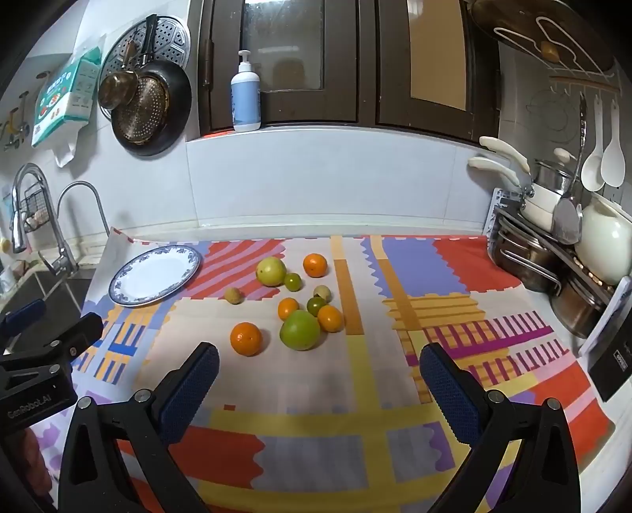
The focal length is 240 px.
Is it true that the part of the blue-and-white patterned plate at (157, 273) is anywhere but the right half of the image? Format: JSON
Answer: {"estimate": "yes"}
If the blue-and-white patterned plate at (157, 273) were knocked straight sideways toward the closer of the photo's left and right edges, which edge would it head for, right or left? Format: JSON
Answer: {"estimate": "left"}
